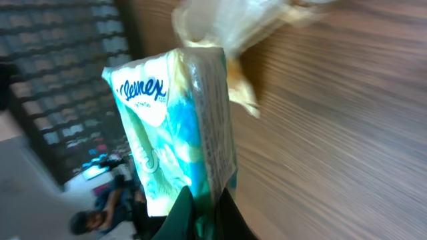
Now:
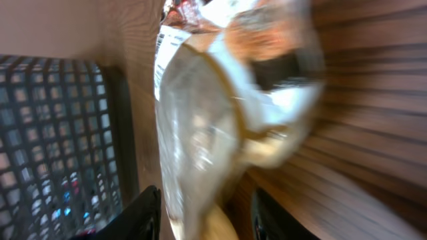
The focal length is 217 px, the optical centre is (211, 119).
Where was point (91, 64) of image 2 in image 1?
out of view
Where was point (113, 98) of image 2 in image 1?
[125, 14]
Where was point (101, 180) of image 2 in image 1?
hidden
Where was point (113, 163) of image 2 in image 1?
hidden
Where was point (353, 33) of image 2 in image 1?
out of view
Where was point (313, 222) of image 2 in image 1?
[343, 8]
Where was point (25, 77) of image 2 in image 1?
out of view
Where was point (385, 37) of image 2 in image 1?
out of view
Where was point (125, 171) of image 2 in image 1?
hidden
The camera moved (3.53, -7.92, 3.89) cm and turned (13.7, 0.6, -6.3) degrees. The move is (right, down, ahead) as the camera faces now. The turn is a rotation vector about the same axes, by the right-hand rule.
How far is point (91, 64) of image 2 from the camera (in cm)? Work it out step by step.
In image 1: out of view, so can't triangulate
Estimated depth ≈ 46.1 cm
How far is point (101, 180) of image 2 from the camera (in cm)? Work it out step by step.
In image 1: hidden, so can't triangulate
Estimated depth ≈ 45.9 cm
